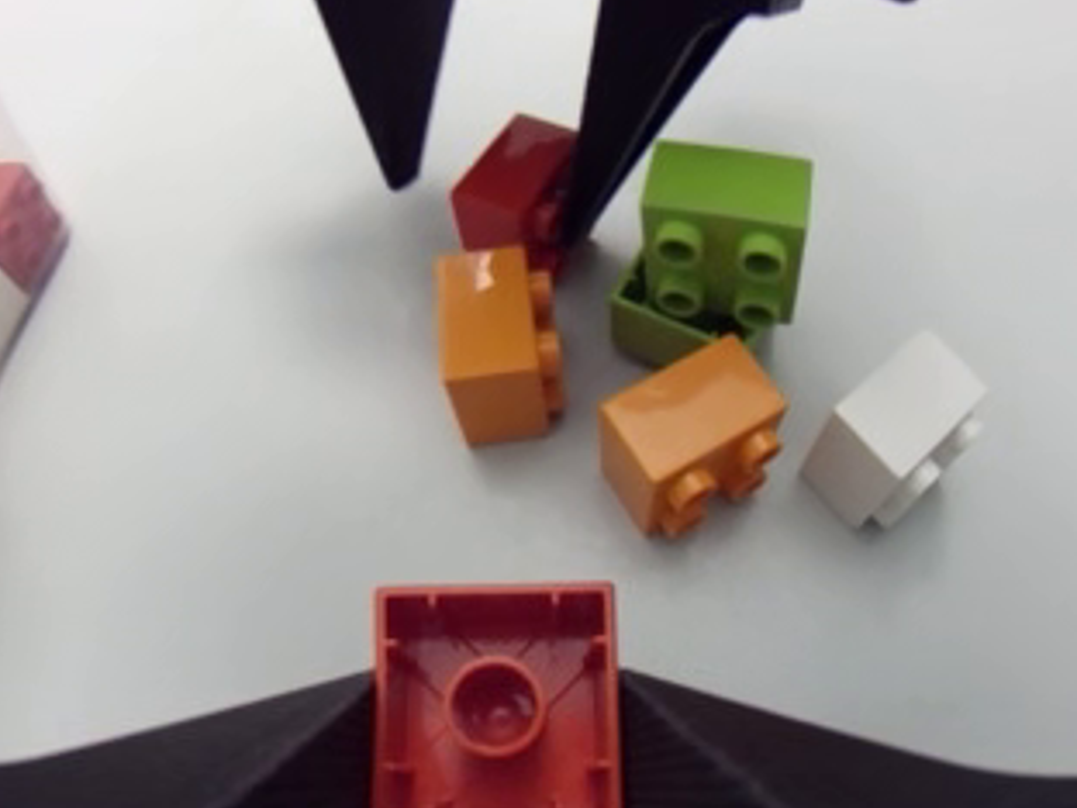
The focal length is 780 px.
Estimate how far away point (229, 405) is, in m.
0.194
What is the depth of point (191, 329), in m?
0.205
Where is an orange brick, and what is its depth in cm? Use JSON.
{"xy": [495, 295], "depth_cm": 15.7}
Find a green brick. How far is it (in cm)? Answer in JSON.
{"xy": [723, 195], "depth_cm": 13.3}
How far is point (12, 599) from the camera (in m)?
0.181
